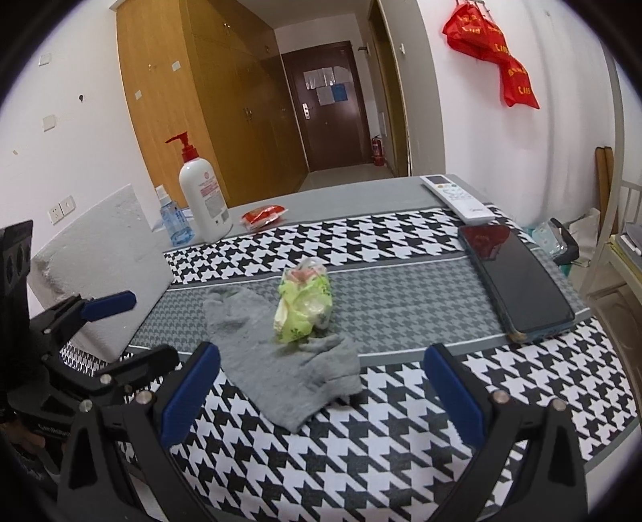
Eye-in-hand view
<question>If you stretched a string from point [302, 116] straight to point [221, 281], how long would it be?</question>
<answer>Approximately 146.6 inches.</answer>
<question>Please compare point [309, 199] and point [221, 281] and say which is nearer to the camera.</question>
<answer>Point [221, 281].</answer>
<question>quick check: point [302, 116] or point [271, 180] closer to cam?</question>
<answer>Point [271, 180].</answer>
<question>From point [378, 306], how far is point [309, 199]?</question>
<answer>Approximately 11.9 inches.</answer>
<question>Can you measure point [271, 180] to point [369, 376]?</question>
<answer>Approximately 89.0 inches.</answer>
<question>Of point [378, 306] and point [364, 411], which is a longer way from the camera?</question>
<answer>Point [378, 306].</answer>
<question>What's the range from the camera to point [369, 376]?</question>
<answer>Approximately 6.1 inches.</answer>
